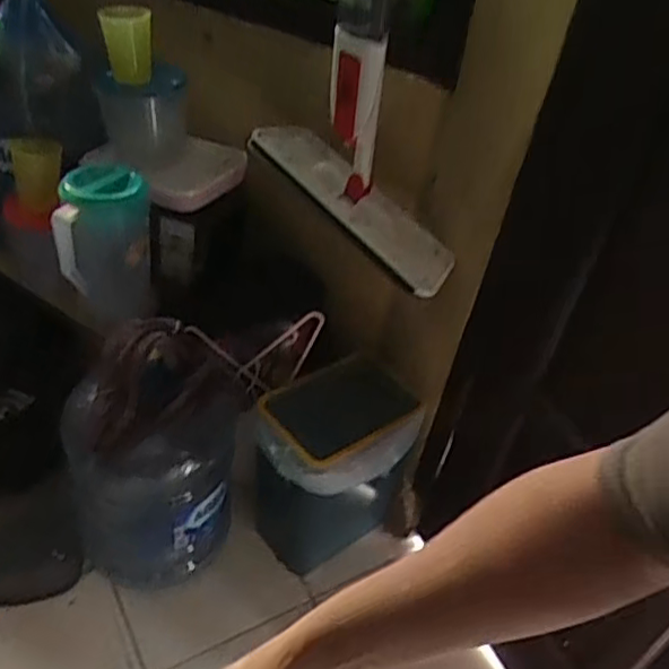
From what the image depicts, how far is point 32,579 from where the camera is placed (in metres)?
1.149

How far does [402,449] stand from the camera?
3.596ft

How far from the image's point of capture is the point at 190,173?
116.9 centimetres

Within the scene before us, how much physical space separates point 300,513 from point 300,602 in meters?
0.217

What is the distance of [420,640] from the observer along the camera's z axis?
389mm

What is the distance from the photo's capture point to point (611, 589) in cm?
36.0

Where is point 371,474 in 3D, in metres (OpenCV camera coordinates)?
(0.059, 0.225, 1.074)

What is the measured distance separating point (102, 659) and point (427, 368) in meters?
0.721

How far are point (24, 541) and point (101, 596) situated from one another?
17.2 cm

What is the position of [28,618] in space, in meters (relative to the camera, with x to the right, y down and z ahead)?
(-0.502, 0.467, 1.094)

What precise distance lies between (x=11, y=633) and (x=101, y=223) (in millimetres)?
677

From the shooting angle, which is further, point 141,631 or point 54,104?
point 54,104

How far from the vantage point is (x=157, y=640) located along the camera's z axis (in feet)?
3.594

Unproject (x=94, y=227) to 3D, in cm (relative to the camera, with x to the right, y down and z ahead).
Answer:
(-36.3, -16.2, 100.7)

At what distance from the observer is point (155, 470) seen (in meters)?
0.997

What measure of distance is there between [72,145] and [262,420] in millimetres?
675

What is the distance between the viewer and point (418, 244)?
969 millimetres

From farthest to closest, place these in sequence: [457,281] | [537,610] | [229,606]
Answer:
[229,606], [457,281], [537,610]

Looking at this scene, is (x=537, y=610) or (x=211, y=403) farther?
(x=211, y=403)

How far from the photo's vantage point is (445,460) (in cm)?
119.3

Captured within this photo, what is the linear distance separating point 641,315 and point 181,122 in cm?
79.1

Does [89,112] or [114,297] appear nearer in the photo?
[114,297]

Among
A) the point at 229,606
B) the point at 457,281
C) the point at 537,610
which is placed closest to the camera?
the point at 537,610
